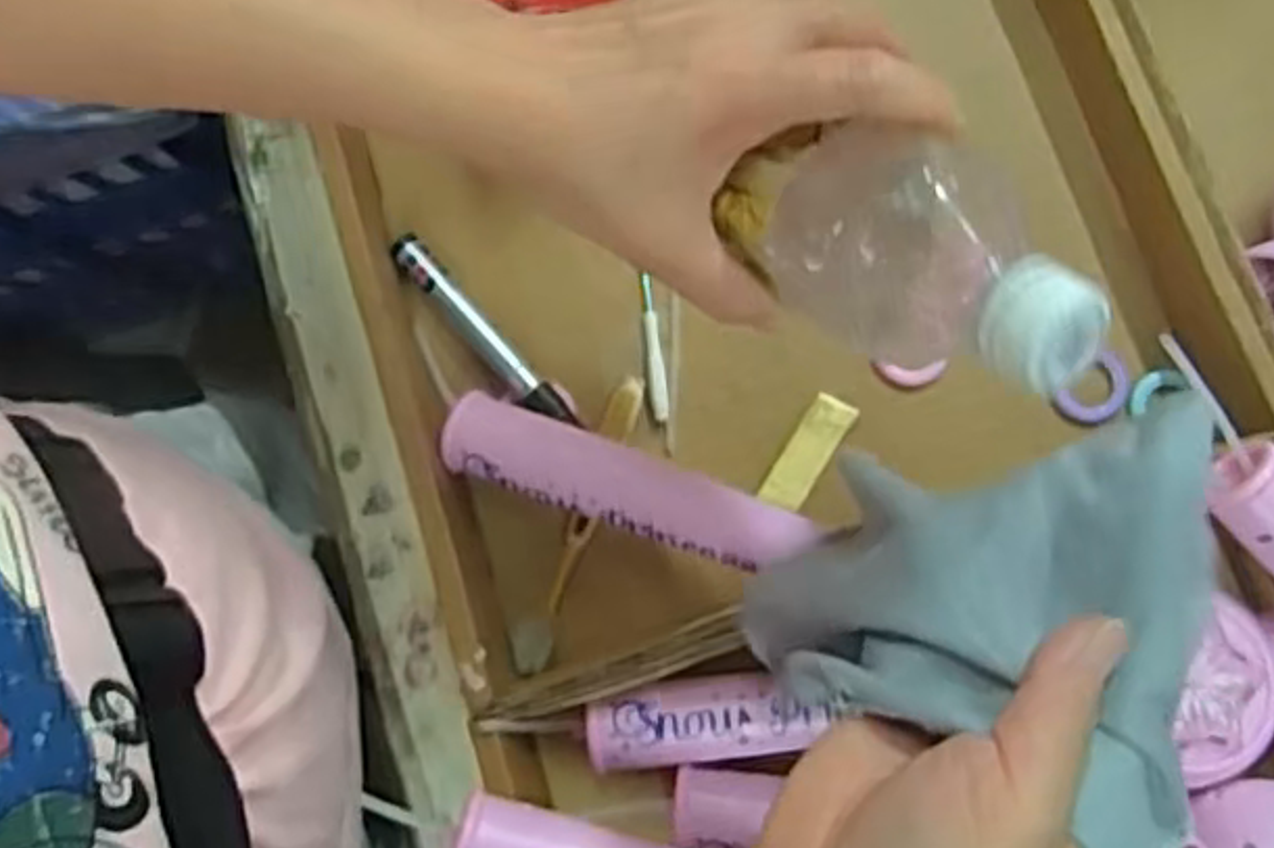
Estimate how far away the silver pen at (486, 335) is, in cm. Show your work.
Edge pixels: (394, 240), (568, 425)
Actual span parallel to the image plane ≈ 12.0 cm
Span in the image = √((568 - 394)² + (425 - 240)²) = 254 px
Focal length ≈ 1200 px
Depth = focal length · actual span / span in the image = 1200 · 12.0 / 254 = 56.7 cm
